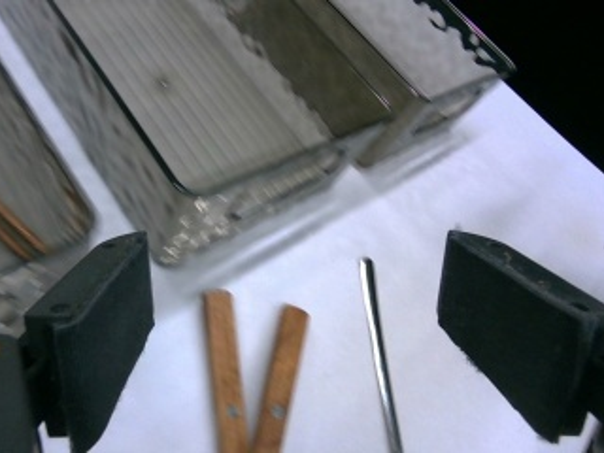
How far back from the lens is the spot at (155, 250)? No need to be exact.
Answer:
22 centimeters
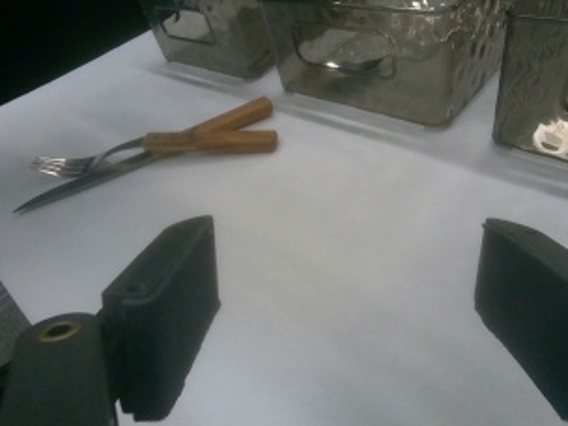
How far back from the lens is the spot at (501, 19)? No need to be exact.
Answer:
26 centimeters
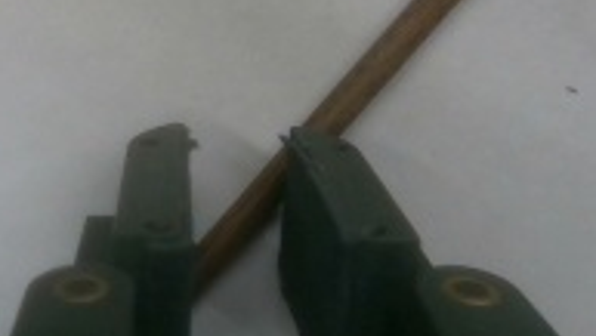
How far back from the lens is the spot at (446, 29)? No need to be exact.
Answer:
13 centimeters
